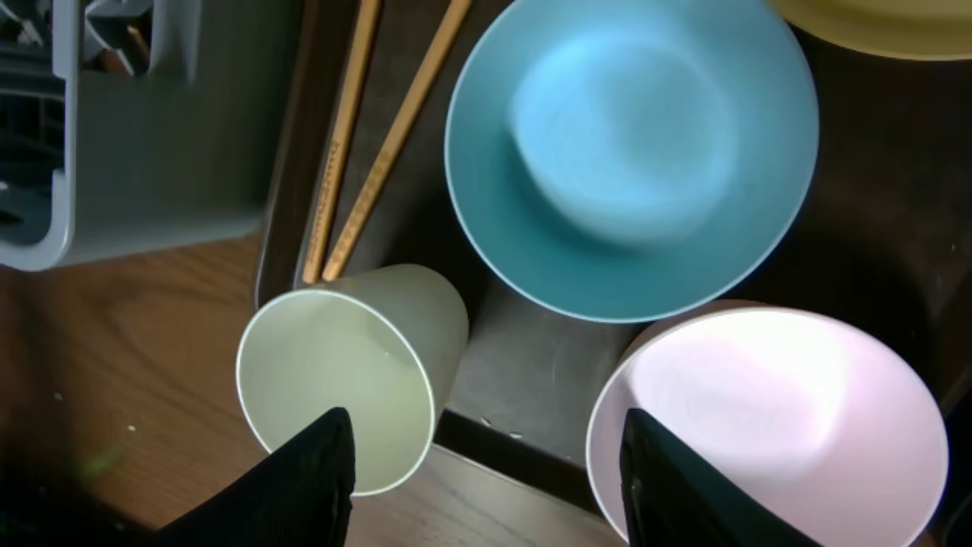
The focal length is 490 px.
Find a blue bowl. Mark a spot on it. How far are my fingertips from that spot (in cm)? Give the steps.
Where the fingertips would meet: pixel (480, 452), depth ~ 9.5 cm
Blue bowl: pixel (632, 122), depth ~ 20.4 cm
Ahead = object depth - fingertip depth = 20.4 - 9.5 = 10.9 cm
Right of the fingertips ~ 6.3 cm
Down from the fingertips ~ -9.6 cm
Straight-line distance = sqrt(ahead**2 + right**2 + down**2) = sqrt(10.9**2 + 6.3**2 + (-9.6)**2) = 15.8 cm
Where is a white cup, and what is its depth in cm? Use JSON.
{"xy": [353, 344], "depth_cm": 23.3}
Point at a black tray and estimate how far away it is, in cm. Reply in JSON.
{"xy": [869, 263], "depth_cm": 19.8}
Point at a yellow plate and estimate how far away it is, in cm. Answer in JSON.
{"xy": [905, 29], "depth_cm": 17.4}
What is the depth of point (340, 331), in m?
0.225
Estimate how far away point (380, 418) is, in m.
0.214
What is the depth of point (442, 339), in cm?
18.9
